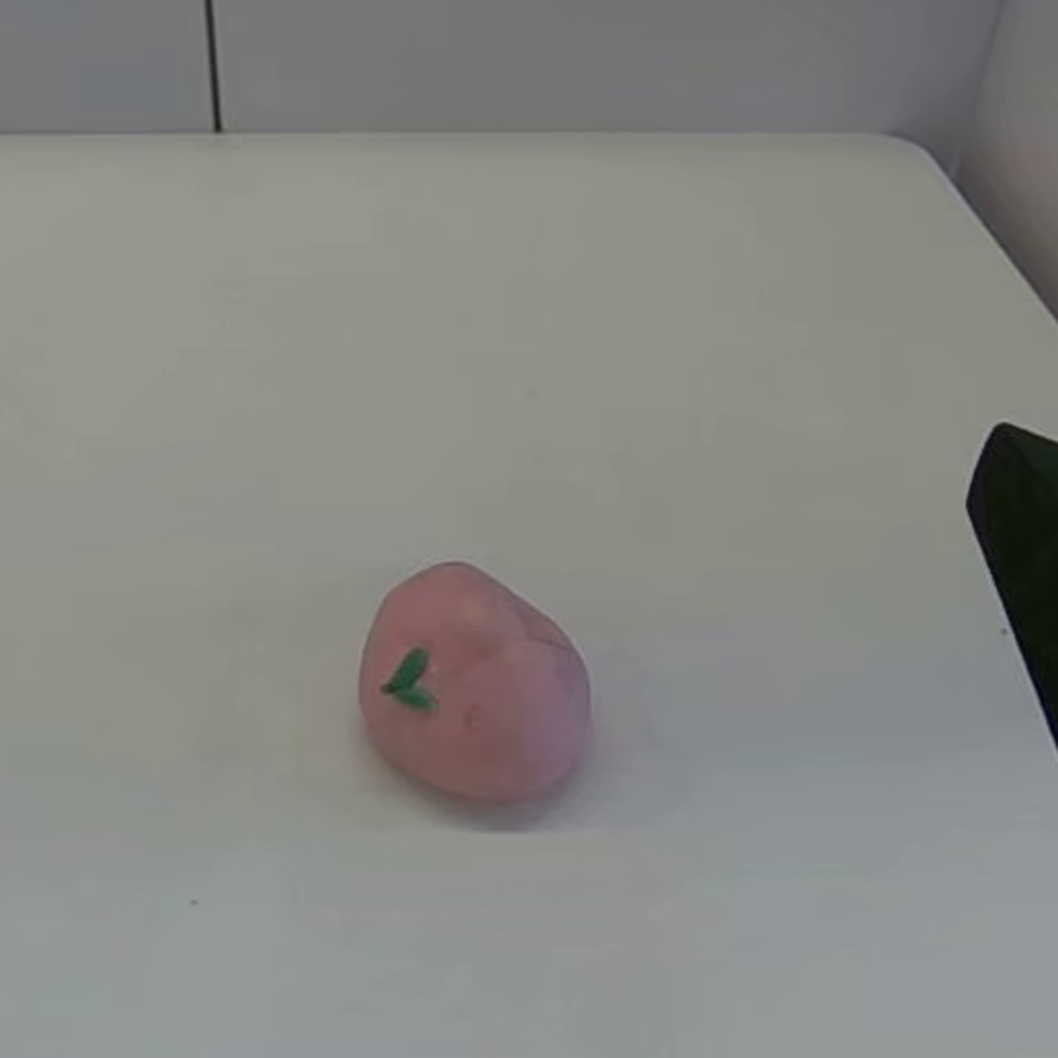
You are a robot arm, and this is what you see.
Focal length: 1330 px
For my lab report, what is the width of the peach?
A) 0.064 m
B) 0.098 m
A) 0.064 m
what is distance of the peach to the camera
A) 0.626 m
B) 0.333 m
B) 0.333 m
